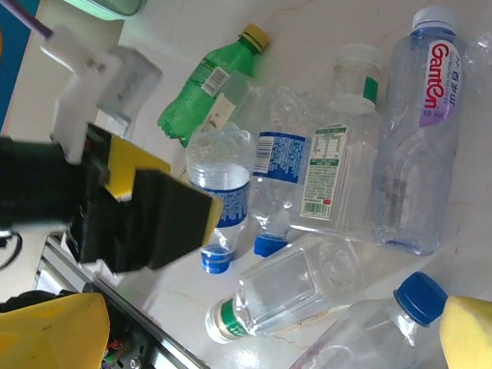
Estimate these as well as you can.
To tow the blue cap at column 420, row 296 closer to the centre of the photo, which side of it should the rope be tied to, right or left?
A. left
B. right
A. left
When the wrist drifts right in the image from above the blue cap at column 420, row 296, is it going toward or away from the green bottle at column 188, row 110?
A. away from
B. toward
A. away from
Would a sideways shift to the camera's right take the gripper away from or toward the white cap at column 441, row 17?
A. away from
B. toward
B. toward
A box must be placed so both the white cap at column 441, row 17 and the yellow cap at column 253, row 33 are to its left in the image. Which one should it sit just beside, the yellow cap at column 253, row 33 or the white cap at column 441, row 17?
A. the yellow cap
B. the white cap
B. the white cap
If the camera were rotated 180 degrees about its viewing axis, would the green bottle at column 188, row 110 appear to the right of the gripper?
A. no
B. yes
B. yes
